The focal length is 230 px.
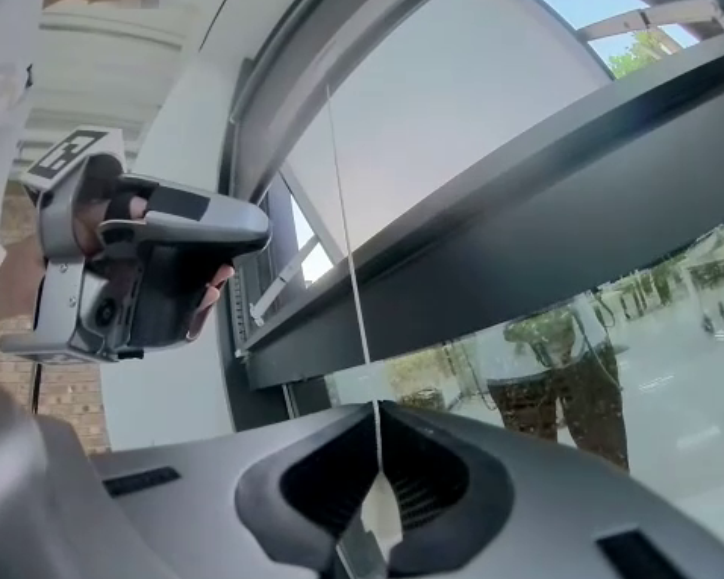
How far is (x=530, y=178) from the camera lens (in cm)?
10.0

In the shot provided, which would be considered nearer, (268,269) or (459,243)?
(459,243)

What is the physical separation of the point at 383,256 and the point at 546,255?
0.343 ft

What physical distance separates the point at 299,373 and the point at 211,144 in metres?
0.780

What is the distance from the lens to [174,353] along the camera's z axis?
1.257ft

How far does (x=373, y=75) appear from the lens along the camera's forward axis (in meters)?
0.453

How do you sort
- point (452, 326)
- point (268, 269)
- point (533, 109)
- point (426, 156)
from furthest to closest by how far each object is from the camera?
point (268, 269) > point (426, 156) > point (533, 109) > point (452, 326)

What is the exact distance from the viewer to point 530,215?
105 mm

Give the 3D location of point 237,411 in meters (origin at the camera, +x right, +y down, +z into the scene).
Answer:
(-0.255, 0.243, 0.406)

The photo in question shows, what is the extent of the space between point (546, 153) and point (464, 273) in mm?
85

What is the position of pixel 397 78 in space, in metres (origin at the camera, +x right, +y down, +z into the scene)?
(0.074, -0.503, 0.427)

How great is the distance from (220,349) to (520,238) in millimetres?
528

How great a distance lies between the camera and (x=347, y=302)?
8.45 inches

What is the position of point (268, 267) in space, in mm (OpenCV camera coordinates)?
(-232, -54, 555)

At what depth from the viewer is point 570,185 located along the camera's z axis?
0.288 ft

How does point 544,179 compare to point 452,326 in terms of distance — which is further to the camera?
point 452,326

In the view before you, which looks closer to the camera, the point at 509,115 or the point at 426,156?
the point at 509,115

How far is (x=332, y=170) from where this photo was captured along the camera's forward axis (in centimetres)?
61.0

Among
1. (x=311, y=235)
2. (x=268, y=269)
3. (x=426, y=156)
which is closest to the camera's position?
(x=426, y=156)

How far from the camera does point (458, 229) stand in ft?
0.445

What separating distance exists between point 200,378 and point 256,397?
0.397 ft

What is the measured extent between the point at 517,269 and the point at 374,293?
10.8 centimetres

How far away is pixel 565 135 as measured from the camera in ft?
0.262
